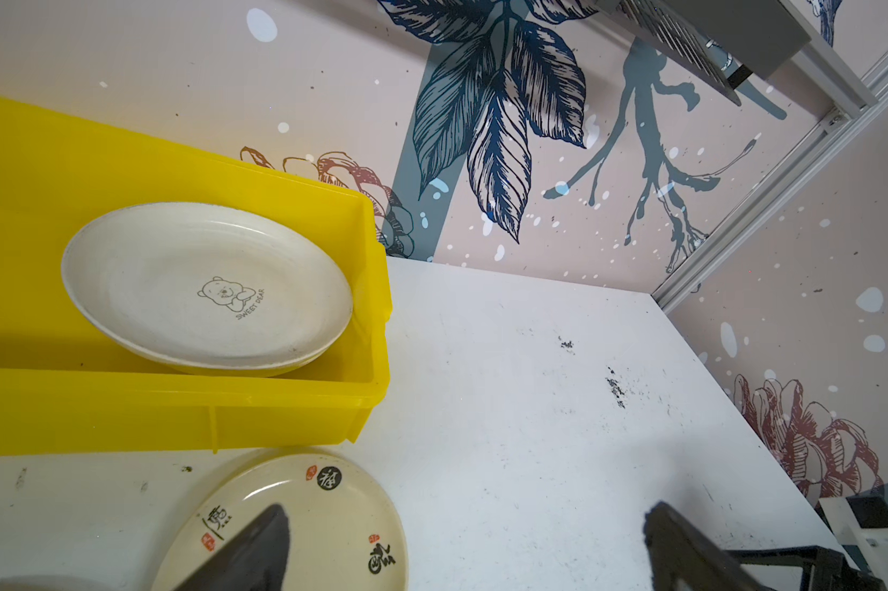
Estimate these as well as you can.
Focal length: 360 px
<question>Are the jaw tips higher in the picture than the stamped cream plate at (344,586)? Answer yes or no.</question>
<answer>Yes.</answer>
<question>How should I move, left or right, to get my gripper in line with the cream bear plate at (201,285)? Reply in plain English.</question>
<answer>To reach the cream bear plate at (201,285), the hand has to go left.</answer>
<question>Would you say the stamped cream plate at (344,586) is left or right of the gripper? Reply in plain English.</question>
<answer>Aligning the TCP with the stamped cream plate at (344,586) requires a shift to the left.</answer>
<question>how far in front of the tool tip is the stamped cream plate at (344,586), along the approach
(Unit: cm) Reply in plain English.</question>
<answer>Along the gripper's pointing direction, the stamped cream plate at (344,586) lies ahead of the fingertips by 8.7 cm.</answer>
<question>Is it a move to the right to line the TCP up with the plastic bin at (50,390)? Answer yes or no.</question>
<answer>No.</answer>
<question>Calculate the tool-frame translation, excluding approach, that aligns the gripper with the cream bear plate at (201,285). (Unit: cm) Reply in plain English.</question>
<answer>The sideways and vertical offset from the gripper's axis to the cream bear plate at (201,285) is 22.0 cm to the left and 2.9 cm down.</answer>
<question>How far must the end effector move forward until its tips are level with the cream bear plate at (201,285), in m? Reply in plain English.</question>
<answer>The cream bear plate at (201,285) lies ahead of the gripper tips, along the gripper axis, by 0.225 m.</answer>
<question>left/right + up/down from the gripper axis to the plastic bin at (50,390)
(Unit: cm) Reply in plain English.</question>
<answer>To center the plastic bin at (50,390) on the tool axis, the gripper moves 20.7 cm to the left and 2.6 cm down.</answer>
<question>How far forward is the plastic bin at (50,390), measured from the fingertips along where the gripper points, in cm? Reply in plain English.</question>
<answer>The approach depth from the fingertips to the plastic bin at (50,390) is about 8.8 cm.</answer>
